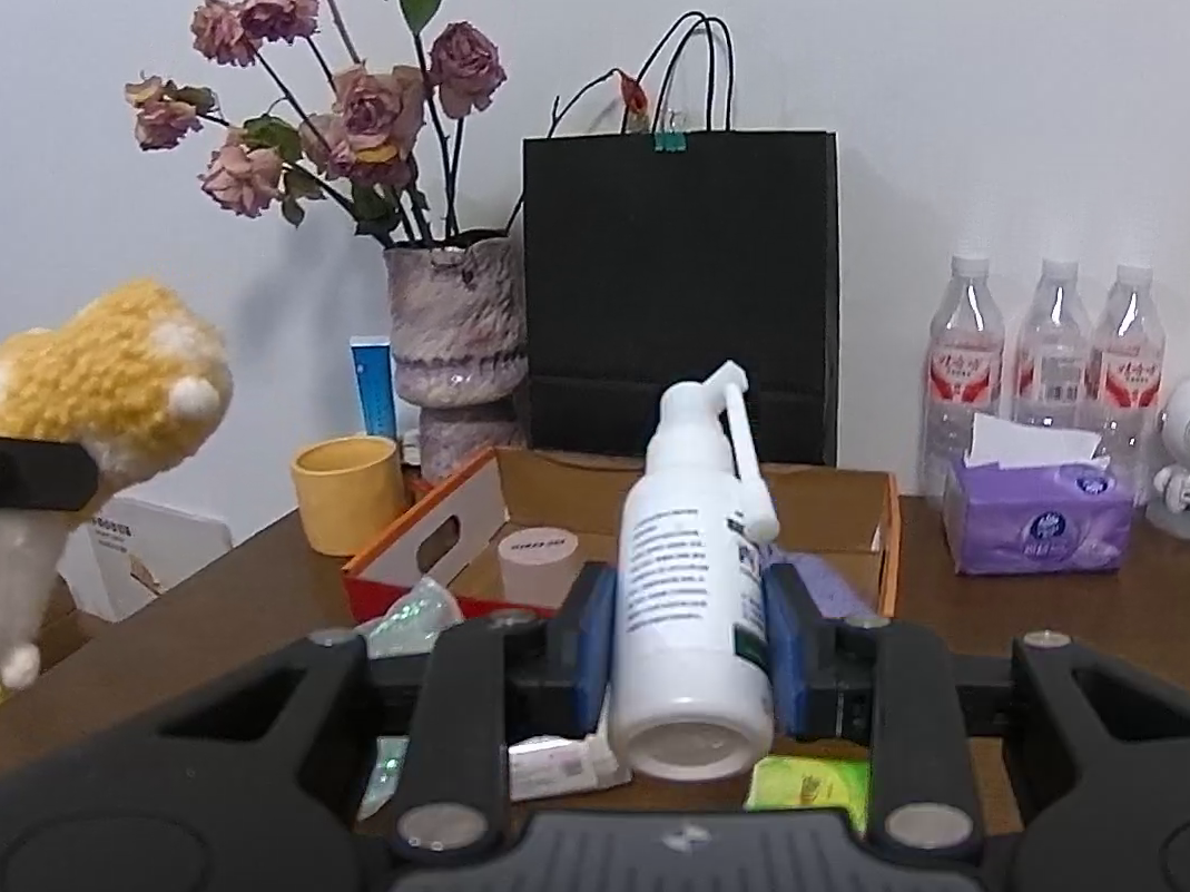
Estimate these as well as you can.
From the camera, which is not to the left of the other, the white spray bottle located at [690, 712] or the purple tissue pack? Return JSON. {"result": "the purple tissue pack"}
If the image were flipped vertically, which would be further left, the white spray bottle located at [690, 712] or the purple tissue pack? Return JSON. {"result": "the white spray bottle"}
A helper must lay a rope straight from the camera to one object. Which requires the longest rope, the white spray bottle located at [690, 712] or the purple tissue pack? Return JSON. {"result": "the purple tissue pack"}
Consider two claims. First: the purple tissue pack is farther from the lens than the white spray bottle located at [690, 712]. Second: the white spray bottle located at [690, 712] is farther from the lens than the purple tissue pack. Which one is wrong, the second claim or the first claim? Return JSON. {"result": "the second claim"}
